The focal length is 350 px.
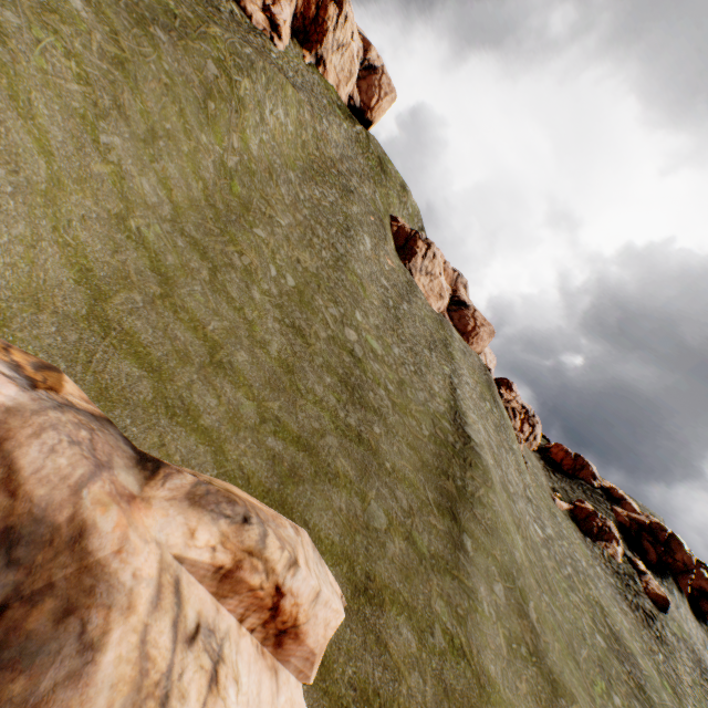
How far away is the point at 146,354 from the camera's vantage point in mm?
11406

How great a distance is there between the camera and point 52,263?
32.4ft

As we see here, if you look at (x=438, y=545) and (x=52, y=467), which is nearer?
(x=52, y=467)

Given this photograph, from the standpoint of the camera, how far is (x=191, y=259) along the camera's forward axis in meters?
15.8

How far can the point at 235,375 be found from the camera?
1435cm

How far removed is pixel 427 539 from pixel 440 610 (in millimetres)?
2969

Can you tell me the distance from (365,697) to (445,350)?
3415 centimetres

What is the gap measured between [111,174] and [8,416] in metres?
11.5

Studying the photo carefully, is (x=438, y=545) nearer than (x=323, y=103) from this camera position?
Yes

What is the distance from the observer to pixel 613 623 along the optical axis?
97.2 feet

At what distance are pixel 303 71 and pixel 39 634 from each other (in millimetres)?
64797

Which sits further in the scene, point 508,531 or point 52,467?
point 508,531

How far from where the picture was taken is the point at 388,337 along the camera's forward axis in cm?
3067

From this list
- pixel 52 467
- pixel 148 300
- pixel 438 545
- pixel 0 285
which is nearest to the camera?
pixel 52 467

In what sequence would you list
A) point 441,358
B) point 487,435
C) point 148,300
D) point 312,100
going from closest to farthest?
point 148,300 → point 487,435 → point 441,358 → point 312,100

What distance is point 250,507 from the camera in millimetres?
8586

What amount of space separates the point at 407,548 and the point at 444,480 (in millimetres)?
6899

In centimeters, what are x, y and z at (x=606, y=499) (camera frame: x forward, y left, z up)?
(5212, -3722, -2142)

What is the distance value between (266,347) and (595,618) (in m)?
33.3

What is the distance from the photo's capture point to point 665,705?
2527 centimetres

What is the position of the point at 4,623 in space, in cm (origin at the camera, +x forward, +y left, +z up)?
(439, 433, -334)

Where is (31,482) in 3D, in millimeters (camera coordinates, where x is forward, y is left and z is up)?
(5070, 4619, -1846)

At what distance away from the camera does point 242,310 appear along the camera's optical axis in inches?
682
